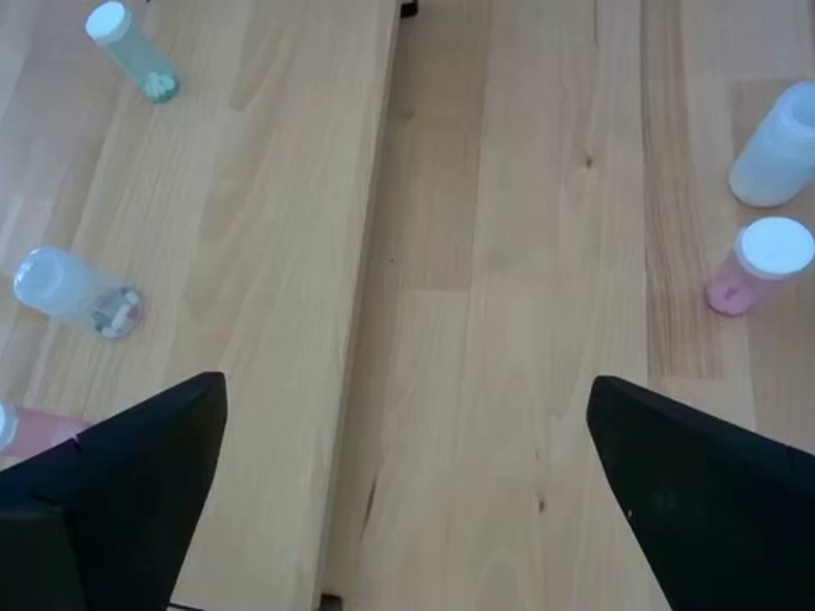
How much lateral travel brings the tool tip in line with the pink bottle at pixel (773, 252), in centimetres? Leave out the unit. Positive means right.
16.5
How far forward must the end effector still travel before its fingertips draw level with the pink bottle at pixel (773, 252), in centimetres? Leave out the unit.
12.9
